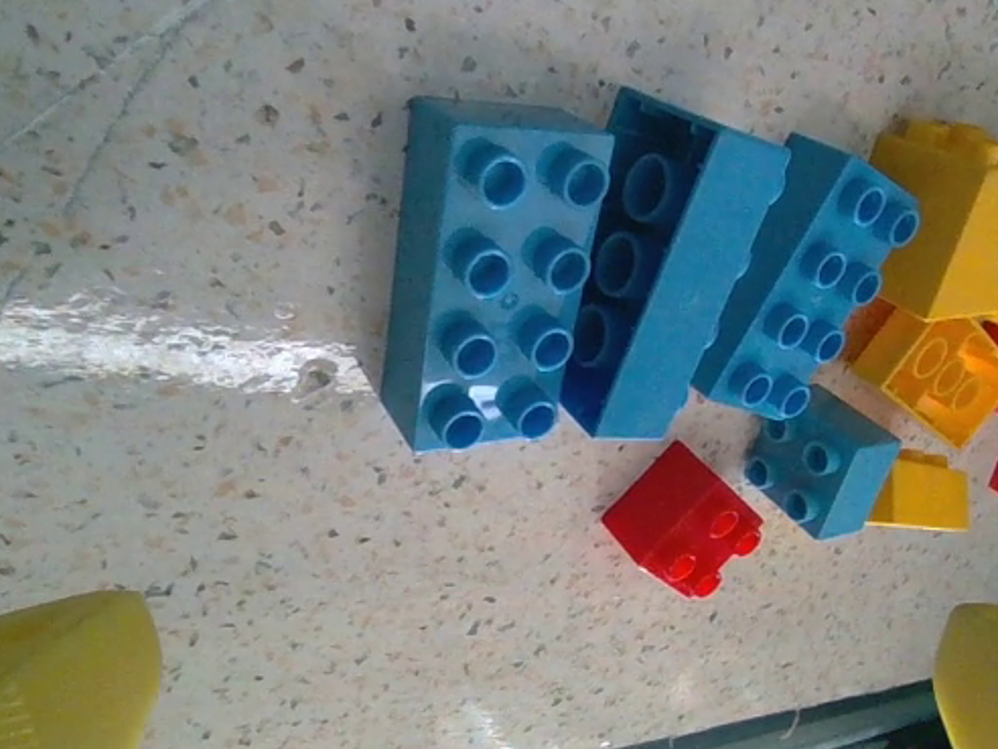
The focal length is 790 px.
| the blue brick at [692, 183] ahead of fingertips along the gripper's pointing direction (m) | 0.076 |
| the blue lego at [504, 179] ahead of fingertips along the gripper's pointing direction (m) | 0.061 |
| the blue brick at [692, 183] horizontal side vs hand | right |
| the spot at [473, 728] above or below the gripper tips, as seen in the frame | below |
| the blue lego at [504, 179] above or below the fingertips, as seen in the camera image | above |
